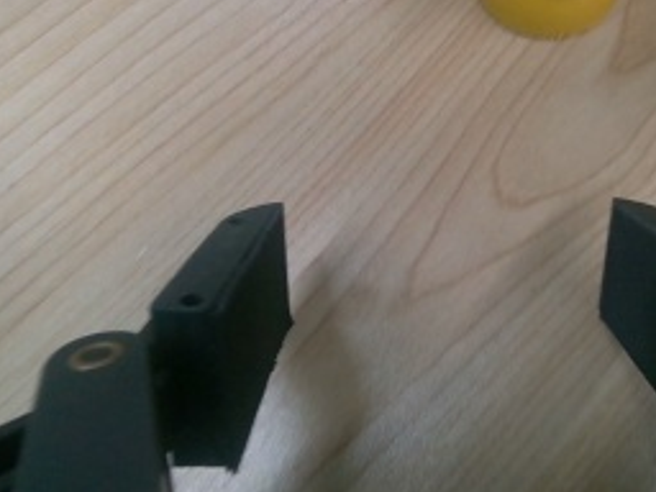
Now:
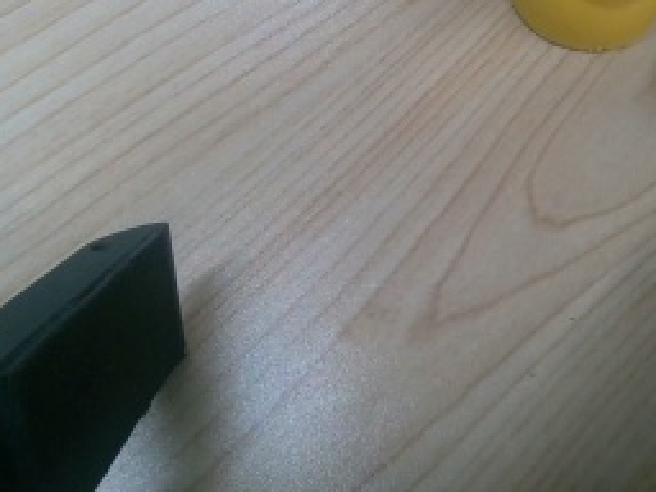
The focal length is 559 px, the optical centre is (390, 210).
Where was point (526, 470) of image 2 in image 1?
[492, 421]
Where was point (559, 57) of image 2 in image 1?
[523, 46]
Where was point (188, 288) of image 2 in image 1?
hidden
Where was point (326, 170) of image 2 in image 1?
[313, 168]
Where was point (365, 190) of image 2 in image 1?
[347, 184]
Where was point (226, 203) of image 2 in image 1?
[227, 203]
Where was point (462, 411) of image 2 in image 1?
[436, 373]
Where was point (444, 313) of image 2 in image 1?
[419, 290]
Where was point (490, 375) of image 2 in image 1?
[460, 341]
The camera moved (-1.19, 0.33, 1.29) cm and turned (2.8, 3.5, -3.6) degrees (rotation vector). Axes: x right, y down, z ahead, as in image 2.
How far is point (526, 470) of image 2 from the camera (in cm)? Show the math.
In image 1: (492, 421)
Lens distortion: small
Without the rotation = (492, 421) rotated by (-2.8, -3.5, 3.6) degrees = (444, 456)
Disparity in x = 444 − 526 = -82 px
Pixels from centre = 444 − 390 = 54 px
Depth = (focal length × move right − pixels from centre × move ahead) / disparity = (559 × (-1.19) − 54 × 1.29) / (-82) = (-665.21 − 69.66) / (-82) = -734.87 / (-82) = 9.0 cm
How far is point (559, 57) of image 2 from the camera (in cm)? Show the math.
In image 1: (523, 46)
Lens distortion: small
Without the rotation = (523, 46) rotated by (-2.8, -3.5, 3.6) degrees = (495, 85)
Disparity in x = 495 − 559 = -64 px
Pixels from centre = 495 − 390 = 105 px
Depth = (focal length × move right − pixels from centre × move ahead) / disparity = (559 × (-1.19) − 105 × 1.29) / (-64) = (-665.21 − 135.45) / (-64) = -800.66 / (-64) = 12.5 cm
